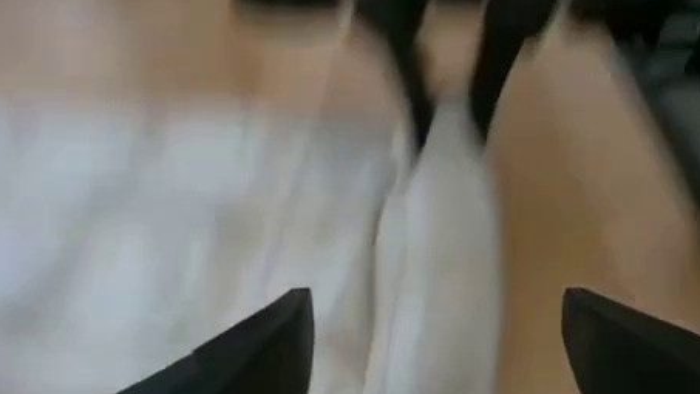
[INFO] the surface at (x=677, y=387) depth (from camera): 2.5 inches
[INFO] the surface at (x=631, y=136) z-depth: 10.1 inches
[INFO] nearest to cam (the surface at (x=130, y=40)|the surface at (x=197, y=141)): the surface at (x=197, y=141)
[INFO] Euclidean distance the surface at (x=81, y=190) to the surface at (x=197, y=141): 2.5 inches
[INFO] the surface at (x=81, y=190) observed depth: 10.7 inches
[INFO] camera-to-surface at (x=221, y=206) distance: 9.9 inches
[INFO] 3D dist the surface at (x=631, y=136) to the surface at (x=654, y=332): 8.4 inches
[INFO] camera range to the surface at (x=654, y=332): 3.0 inches
